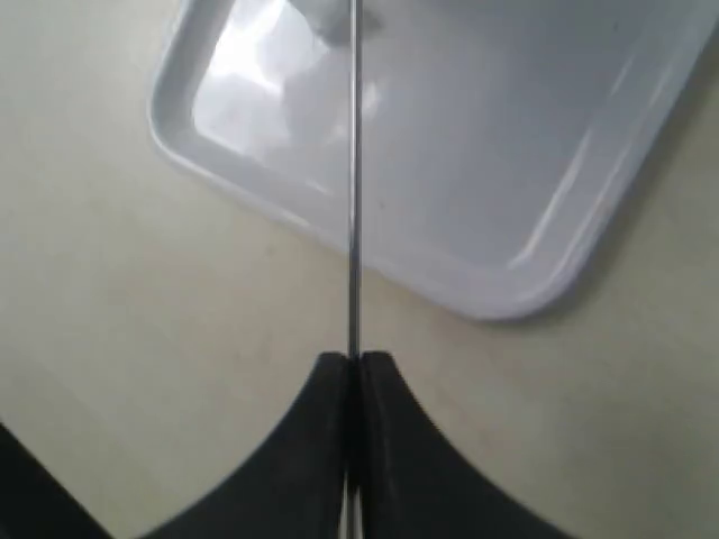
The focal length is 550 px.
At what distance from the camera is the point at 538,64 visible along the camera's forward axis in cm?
19.1

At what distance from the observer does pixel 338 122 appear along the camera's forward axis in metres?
0.22

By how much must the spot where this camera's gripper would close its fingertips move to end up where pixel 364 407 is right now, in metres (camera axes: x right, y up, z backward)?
(0.002, 0.004, 0.024)

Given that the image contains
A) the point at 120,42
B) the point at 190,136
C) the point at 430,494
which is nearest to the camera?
the point at 430,494

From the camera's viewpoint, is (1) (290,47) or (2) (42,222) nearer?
(1) (290,47)

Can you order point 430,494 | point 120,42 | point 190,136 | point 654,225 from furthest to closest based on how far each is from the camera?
point 120,42 → point 190,136 → point 654,225 → point 430,494

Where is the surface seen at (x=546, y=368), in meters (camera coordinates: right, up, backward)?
(0.063, -0.041, -0.187)

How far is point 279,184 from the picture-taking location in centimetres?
22.8

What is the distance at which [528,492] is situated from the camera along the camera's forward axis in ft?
0.62

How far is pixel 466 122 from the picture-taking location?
200mm

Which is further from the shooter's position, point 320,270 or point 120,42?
point 120,42

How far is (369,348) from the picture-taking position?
8.37 inches

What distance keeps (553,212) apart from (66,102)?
24.1 cm

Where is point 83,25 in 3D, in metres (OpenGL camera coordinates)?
(-0.138, 0.111, -0.280)

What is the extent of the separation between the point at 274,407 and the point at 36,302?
14.6 centimetres

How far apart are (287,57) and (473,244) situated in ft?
0.36

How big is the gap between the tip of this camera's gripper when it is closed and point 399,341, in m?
0.09

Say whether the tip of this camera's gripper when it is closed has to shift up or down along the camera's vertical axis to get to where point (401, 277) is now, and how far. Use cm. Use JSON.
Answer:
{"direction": "up", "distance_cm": 2.0}

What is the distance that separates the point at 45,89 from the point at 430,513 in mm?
303

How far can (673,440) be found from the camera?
17.3 centimetres

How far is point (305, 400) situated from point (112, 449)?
0.21 m

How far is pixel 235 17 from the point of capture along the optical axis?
0.24 meters

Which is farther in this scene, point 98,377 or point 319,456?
point 98,377

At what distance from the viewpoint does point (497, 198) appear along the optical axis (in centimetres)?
19.4

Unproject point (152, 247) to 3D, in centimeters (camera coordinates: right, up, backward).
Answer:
(-9.5, 0.0, -25.6)

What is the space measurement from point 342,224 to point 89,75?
0.524 ft

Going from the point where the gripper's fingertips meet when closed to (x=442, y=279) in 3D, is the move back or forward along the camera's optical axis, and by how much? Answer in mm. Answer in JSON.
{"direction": "forward", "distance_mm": 79}
